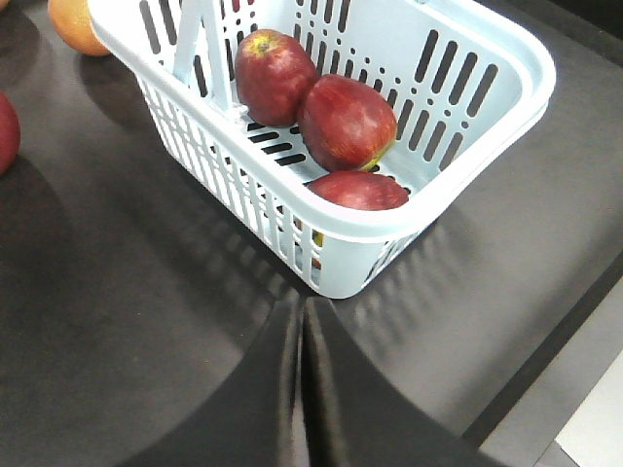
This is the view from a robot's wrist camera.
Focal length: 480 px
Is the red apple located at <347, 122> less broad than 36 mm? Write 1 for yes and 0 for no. 0
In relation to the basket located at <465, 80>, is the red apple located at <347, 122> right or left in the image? left
